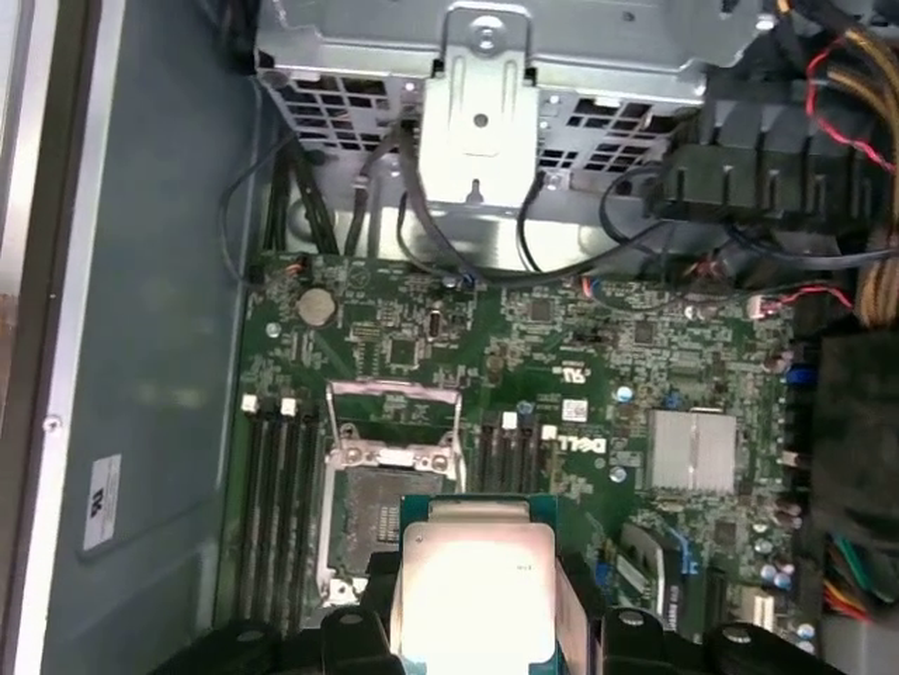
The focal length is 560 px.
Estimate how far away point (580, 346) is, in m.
0.308
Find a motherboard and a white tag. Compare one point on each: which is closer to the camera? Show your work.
Motherboard: at (395, 380), depth ≈ 30.6 cm
White tag: at (104, 474), depth ≈ 19.1 cm
Depths: 19.1 < 30.6
Answer: white tag
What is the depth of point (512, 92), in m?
0.233
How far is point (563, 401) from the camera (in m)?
0.306
